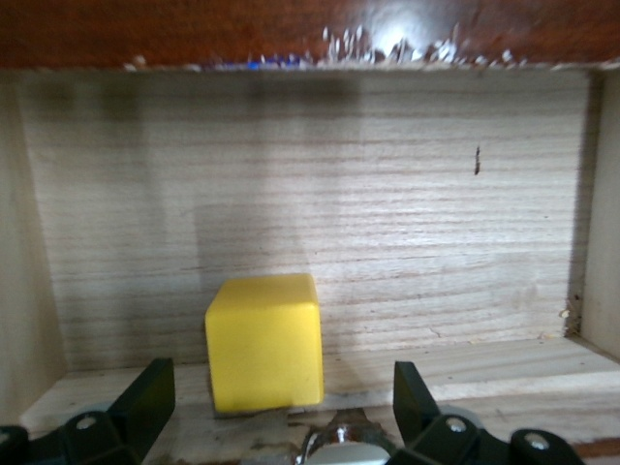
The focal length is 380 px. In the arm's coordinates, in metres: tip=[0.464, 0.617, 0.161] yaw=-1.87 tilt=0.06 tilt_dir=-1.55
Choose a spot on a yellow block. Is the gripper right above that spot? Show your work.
Yellow block: pixel (264, 341)
Spot straight below the gripper: (287, 370)
Error right in the image ≈ -0.009 m
Error up in the image ≈ 0.015 m
Image right, in the arm's axes = (cos(yaw), sin(yaw)) = (cos(-1.87), sin(-1.87)) = (-0.295, -0.956)
Image up, in the arm's axes = (-sin(yaw), cos(yaw)) = (0.956, -0.295)
Move = error right × image right + error up × image up = -0.009 × (-0.295, -0.956) + 0.015 × (0.956, -0.295) = (0.017, 0.004) m
Target = tip + move = (0.464, 0.617) + (0.017, 0.004) = (0.481, 0.621) m
Distance to move = √(0.017² + 0.004²) = 0.017 m
Lined up (within 0.02 m)? 0.017 < 0.02, so yes
